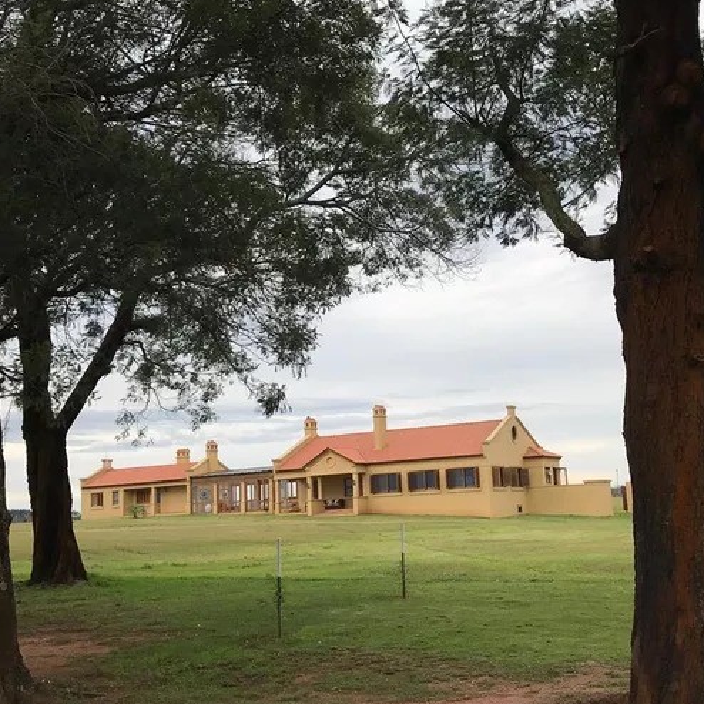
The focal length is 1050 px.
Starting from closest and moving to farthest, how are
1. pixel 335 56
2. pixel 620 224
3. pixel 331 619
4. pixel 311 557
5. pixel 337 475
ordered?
pixel 620 224
pixel 335 56
pixel 331 619
pixel 311 557
pixel 337 475

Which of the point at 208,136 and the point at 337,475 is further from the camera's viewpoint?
the point at 337,475

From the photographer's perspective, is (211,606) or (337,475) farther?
(337,475)

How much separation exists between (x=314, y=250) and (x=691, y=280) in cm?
899

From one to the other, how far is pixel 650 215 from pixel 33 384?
9.74 metres

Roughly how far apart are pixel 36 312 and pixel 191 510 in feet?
200

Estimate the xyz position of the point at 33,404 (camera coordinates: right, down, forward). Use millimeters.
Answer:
(-4637, 756, 15278)

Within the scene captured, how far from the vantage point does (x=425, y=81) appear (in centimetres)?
952

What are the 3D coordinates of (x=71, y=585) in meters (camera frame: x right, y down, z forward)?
(-5.80, 4.82, 21.85)

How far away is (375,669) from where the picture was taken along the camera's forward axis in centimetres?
1176

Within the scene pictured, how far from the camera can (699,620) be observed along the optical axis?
6011mm

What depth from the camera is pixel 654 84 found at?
21.6 ft

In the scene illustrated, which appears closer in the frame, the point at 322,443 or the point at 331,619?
the point at 331,619

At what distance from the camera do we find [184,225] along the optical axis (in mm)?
9533

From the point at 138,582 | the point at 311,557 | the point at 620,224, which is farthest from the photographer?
the point at 311,557

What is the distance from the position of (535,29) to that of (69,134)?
13.6 ft

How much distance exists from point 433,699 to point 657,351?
16.5 ft

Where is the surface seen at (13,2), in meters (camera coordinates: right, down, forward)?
(-3.01, -3.11, 9.24)

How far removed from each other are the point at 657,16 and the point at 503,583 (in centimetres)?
1583

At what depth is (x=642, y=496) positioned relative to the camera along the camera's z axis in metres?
6.35

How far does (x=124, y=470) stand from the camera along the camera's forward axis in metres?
76.3

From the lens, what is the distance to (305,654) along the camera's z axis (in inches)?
506

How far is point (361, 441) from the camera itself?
60.6 m
